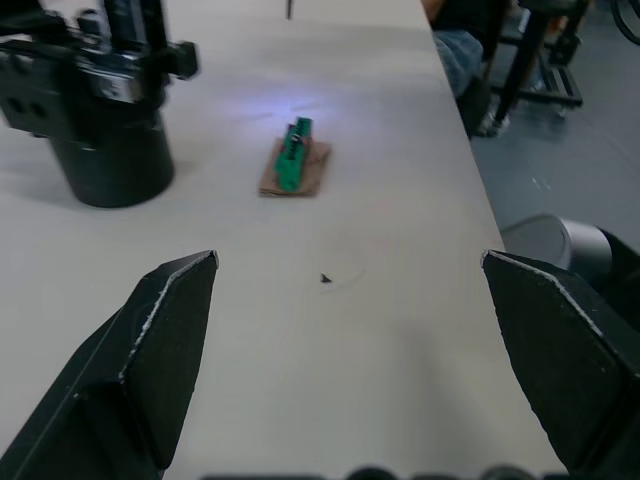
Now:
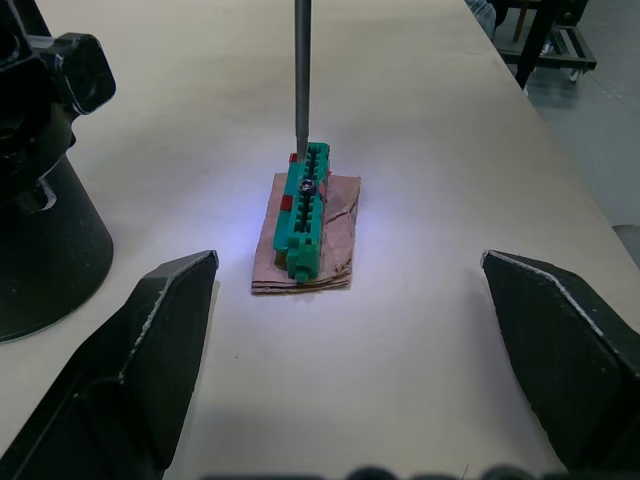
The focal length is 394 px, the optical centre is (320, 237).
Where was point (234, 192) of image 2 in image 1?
[249, 147]
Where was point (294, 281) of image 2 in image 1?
[283, 191]
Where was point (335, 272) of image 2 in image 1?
[308, 188]
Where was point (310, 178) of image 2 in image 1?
[298, 134]
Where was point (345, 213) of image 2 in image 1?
[319, 160]
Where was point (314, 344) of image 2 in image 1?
[290, 221]
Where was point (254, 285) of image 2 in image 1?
[258, 191]
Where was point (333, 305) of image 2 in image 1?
[303, 205]
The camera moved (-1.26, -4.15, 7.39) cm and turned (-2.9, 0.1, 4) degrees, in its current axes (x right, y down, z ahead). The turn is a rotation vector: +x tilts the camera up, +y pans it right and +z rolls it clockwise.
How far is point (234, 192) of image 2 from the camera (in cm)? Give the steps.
Match in image 1: (249, 147)
Lens distortion: small
Without the rotation = (249, 147) rotated by (2.9, -0.1, -4) degrees = (240, 131)
Disparity in y = 131 − 192 = -61 px
Pixels from centre = 131 − 237 = -106 px
Depth = (focal length × move down − pixels from centre × move ahead) ÷ disparity = (394 × (-4.15) − (-106) × 7.39) ÷ (-61) = (-1635.1 − (-783.34)) ÷ (-61) = -851.76 ÷ (-61) = 14.0 cm
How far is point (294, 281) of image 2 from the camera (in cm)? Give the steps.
Match in image 1: (283, 191)
Lens distortion: small
Without the rotation = (283, 191) rotated by (2.9, -0.1, -4) degrees = (278, 173)
Disparity in y = 173 − 281 = -108 px
Pixels from centre = 173 − 237 = -64 px
Depth = (focal length × move down − pixels from centre × move ahead) ÷ disparity = (394 × (-4.15) − (-64) × 7.39) ÷ (-108) = (-1635.1 − (-472.96)) ÷ (-108) = -1162.14 ÷ (-108) = 10.8 cm
